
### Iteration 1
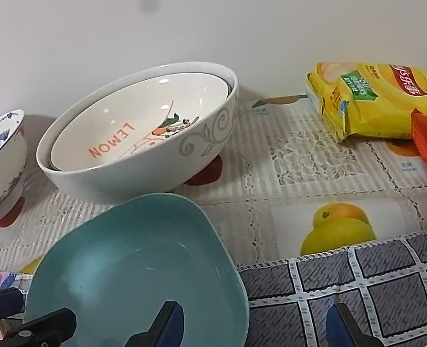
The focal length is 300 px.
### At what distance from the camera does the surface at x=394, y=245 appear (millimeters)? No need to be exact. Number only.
166

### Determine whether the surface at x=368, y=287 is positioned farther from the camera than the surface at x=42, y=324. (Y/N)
Y

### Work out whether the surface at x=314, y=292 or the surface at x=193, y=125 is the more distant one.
surface at x=193, y=125

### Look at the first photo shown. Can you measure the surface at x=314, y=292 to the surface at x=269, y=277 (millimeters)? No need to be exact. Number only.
30


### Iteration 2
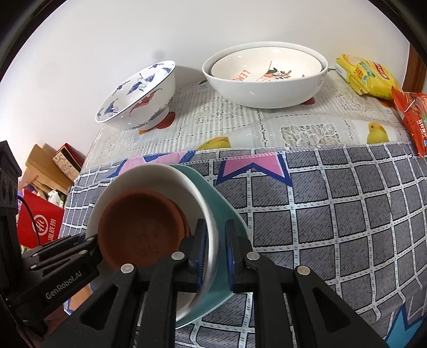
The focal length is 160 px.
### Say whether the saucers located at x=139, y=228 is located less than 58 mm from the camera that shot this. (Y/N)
N

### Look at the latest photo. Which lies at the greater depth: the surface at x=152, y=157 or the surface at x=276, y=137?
surface at x=152, y=157

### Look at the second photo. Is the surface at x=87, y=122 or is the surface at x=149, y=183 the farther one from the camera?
surface at x=87, y=122

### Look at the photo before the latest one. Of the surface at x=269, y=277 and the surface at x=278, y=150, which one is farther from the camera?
surface at x=278, y=150

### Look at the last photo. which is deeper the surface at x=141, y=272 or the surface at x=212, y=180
surface at x=212, y=180

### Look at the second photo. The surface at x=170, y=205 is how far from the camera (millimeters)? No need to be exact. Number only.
118

